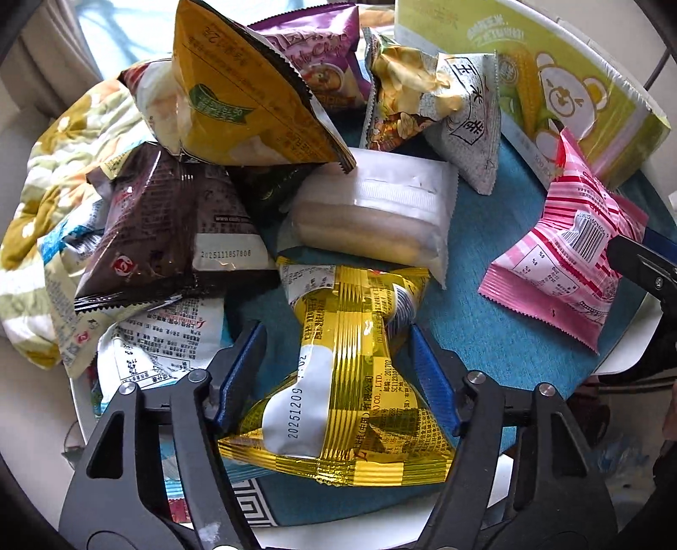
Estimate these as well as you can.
Question: Which of these is closer to the viewer: the gold snack packet at (339, 393) or the purple bag at (321, 45)?
1. the purple bag 2. the gold snack packet
Answer: 2

Question: Which of these is closer to the viewer: the brown bag at (169, 237) or the yellow bag at (241, 97)?
1. the yellow bag 2. the brown bag
Answer: 1

Question: Which of these is closer to the viewer: the surface at (305, 404) or the white wrapped packet at (376, 215)?
1. the white wrapped packet at (376, 215) 2. the surface at (305, 404)
Answer: 2

Question: Which of these is closer to the viewer: the surface at (253, 413) or the surface at (336, 167)?
1. the surface at (336, 167) 2. the surface at (253, 413)
Answer: 2

Question: Which of these is closer to the viewer: the surface at (217, 166) or the surface at (470, 298)?
1. the surface at (217, 166) 2. the surface at (470, 298)
Answer: 1

Question: How far into the scene is the surface at (557, 312), counting from the camera?
1. 43.8 centimeters 2. 12.2 centimeters 3. 23.1 centimeters
Answer: 2

Question: So how far is the gold snack packet at (339, 393) from the white wrapped packet at (376, 215)?
1. 8.8 centimeters 2. 19.2 centimeters 3. 4.1 centimeters 4. 41.7 centimeters
Answer: 1

